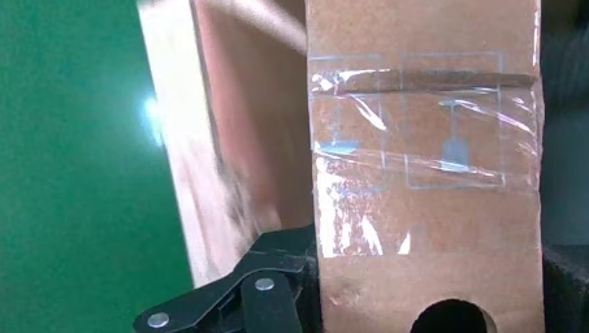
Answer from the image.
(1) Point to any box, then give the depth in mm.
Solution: 429,143, 131 millimetres
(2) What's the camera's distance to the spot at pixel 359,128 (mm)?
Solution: It's about 134 millimetres away.
